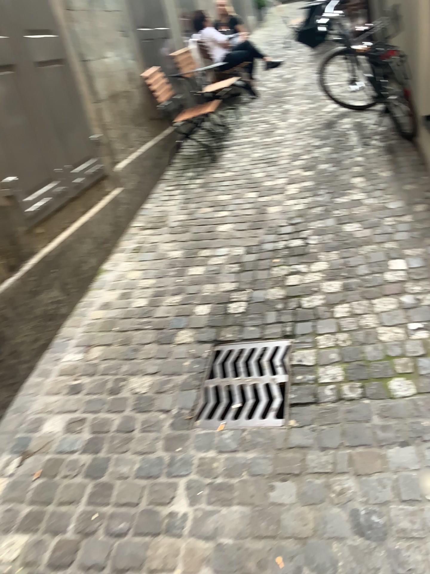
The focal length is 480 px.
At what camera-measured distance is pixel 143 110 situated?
169 inches

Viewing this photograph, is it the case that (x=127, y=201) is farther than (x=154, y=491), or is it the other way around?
(x=127, y=201)

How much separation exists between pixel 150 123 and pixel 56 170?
1.88 metres

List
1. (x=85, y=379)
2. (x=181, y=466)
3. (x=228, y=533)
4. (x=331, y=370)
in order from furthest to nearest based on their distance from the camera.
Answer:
(x=85, y=379) > (x=331, y=370) > (x=181, y=466) > (x=228, y=533)

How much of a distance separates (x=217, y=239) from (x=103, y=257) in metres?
0.77

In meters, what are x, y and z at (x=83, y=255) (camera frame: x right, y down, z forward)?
(-0.80, -0.15, 2.91)

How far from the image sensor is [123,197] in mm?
3564

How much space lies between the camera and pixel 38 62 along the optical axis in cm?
270

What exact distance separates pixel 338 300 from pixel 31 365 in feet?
5.08

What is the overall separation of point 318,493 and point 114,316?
1.55m

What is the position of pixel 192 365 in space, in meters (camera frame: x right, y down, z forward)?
(-0.10, 0.40, 2.23)

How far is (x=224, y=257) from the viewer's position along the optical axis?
9.89 feet

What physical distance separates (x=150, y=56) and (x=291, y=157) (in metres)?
1.73

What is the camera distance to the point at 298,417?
1808mm

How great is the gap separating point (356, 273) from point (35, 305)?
1655 mm

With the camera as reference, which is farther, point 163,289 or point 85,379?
point 163,289

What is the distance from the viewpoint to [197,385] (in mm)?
2105

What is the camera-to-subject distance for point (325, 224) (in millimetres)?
3068

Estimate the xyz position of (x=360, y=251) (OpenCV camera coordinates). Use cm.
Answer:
(82, -17, 267)

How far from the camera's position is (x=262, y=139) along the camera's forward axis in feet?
16.2

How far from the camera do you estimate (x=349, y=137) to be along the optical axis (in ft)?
14.4

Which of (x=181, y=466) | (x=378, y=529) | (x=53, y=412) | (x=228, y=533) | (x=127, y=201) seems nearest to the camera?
(x=378, y=529)

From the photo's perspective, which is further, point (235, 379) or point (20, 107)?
point (20, 107)
